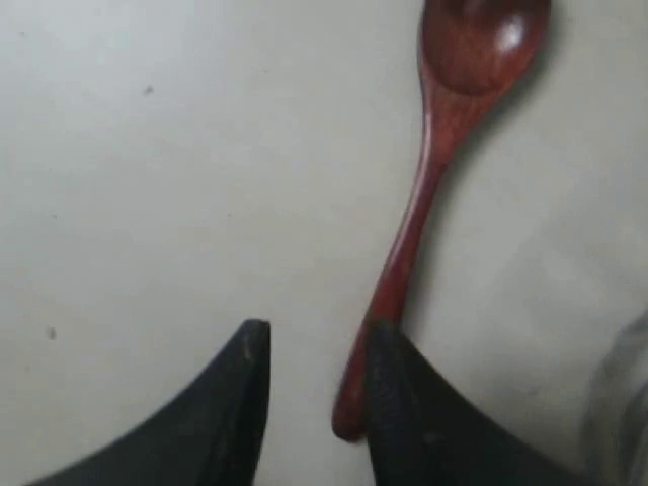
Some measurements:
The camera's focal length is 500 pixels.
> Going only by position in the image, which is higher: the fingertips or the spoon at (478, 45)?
the spoon at (478, 45)
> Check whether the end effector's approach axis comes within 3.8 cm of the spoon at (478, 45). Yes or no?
no
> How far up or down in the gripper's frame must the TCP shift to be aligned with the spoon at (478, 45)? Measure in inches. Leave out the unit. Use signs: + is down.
-2.7
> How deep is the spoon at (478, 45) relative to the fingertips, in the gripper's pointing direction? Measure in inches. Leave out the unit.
2.9
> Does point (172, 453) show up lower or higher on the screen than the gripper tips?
lower
